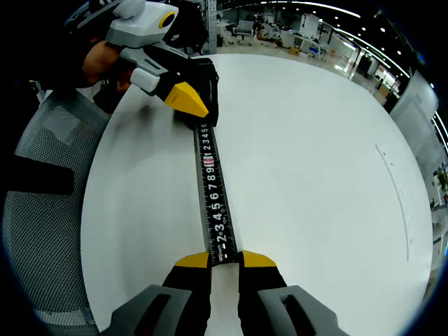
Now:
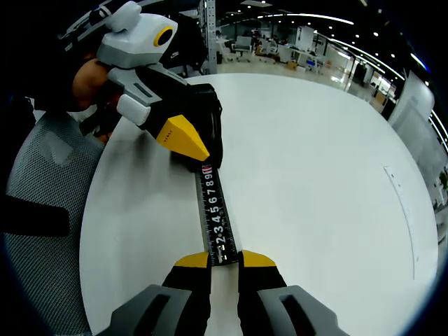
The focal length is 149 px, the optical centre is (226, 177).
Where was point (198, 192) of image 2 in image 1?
[195, 147]
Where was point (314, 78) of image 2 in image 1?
[316, 64]
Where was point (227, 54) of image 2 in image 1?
[228, 37]
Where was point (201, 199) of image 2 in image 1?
[197, 152]
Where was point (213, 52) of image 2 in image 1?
[214, 35]
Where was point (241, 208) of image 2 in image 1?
[233, 161]
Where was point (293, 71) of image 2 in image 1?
[295, 56]
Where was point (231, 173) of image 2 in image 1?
[225, 133]
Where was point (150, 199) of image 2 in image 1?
[152, 156]
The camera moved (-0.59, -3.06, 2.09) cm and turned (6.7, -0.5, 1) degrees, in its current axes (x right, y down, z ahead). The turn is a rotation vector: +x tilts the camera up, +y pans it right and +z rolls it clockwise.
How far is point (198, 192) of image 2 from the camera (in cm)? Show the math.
Match in image 1: (195, 147)
Lens distortion: small
Corrected for the turn = (195, 147) rotated by (-6.7, 0.5, -1) degrees = (196, 165)
Disparity in y = 165 − 192 = -27 px
Pixels from centre = 165 − 177 = -12 px
Depth = (focal length × move down − pixels from centre × move ahead) / disparity = (149 × (-3.06) − (-12) × 2.09) / (-27) = (-455.94 − (-25.08)) / (-27) = -430.86 / (-27) = 16.0 cm
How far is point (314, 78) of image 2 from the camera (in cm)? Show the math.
Match in image 1: (316, 64)
Lens distortion: too large to triangulate
Depth ≈ 248.8 cm
